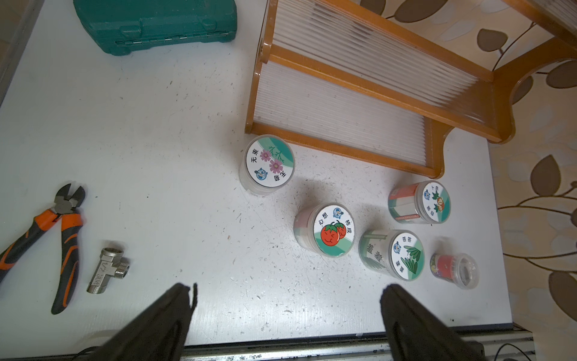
How far left or right should I steer the arm to line up with the metal tee fitting at (113, 266)?
(A) right: 245 millimetres (B) left: 245 millimetres
B
Looking down the gripper's axis, how far ahead of the tips is the metal tee fitting at (113, 266)?
(A) 139 millimetres (B) 69 millimetres
A
